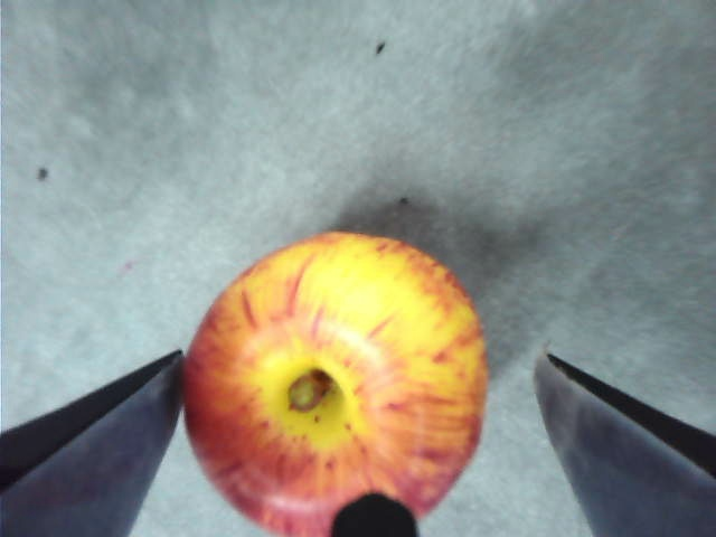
The apple — how much sideways and how much up or down to line up? Report lengths in inches. Just the number. Use signs: + is right and down. Answer: (-0.2, -0.8)
depth from camera for the apple
Report lengths in inches. Just the number. Answer: 3.9
